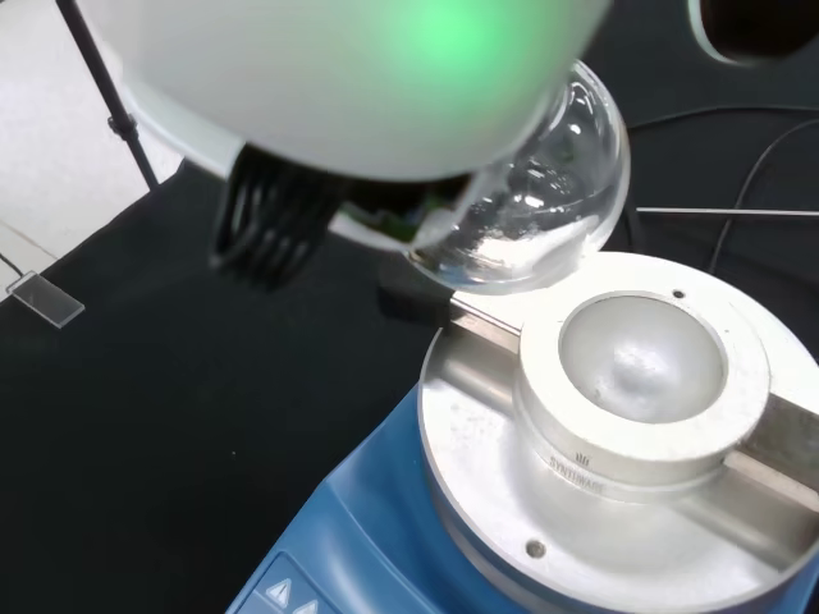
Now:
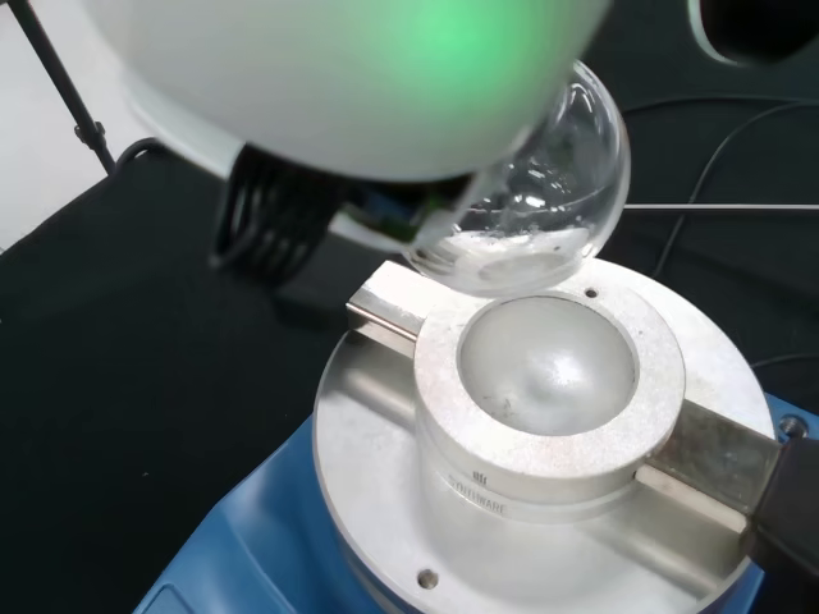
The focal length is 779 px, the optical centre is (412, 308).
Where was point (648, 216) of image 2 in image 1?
[696, 221]
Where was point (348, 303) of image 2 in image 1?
[452, 299]
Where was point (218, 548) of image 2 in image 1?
[328, 519]
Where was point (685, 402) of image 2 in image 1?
[770, 395]
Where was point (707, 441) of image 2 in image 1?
[790, 431]
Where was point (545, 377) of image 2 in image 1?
[632, 371]
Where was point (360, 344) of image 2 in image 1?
[456, 336]
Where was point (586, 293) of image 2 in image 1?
[674, 294]
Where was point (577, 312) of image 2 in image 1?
[666, 311]
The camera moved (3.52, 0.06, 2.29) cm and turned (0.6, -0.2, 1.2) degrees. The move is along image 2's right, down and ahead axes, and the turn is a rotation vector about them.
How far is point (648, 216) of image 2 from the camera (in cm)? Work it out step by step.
Match in image 1: (696, 221)
Lens distortion: small
Corrected for the turn = (696, 221) rotated by (-0.6, 0.2, -1.2) degrees = (697, 223)
Shift in x = 697 - 648 = 49 px
Pixels from centre = 697 - 412 = 285 px
Depth = (focal length * move right - pixels from centre * move ahead) / shift = (779 * 3.52 - 285 * 2.29) / 49 = (2742.08 - 652.65) / 49 = 2089.43 / 49 = 42.6 cm
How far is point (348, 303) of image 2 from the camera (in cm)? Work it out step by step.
Match in image 1: (452, 299)
Lens distortion: small
Corrected for the turn = (452, 299) rotated by (-0.6, 0.2, -1.2) degrees = (455, 306)
Shift in x = 455 - 348 = 107 px
Pixels from centre = 455 - 412 = 43 px
Depth = (focal length * move right - pixels from centre * move ahead) / shift = (779 * 3.52 - 43 * 2.29) / 107 = (2742.08 - 98.47) / 107 = 2643.61 / 107 = 24.7 cm
